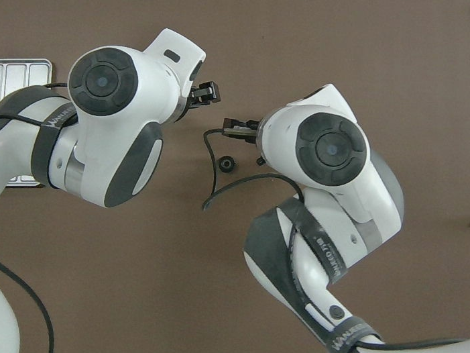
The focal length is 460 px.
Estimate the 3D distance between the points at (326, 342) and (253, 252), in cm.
11.2
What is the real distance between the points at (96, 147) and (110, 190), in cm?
5.3
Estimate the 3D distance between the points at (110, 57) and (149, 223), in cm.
46.5
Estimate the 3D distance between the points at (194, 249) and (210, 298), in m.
0.09
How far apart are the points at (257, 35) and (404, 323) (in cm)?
60.0
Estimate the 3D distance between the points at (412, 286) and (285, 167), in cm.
51.5
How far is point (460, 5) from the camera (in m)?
0.92
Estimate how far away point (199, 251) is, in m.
0.85
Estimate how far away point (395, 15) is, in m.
0.91
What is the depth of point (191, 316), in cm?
82.9
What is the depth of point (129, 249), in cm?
85.0
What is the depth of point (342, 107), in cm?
59.3
